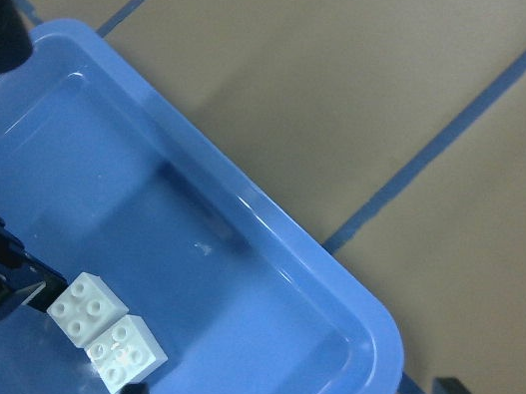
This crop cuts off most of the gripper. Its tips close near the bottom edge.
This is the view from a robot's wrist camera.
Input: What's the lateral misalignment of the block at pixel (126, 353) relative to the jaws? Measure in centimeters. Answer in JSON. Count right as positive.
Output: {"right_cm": -8.4}
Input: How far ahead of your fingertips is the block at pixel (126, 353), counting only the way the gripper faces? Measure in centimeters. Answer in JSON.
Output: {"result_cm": 9.9}
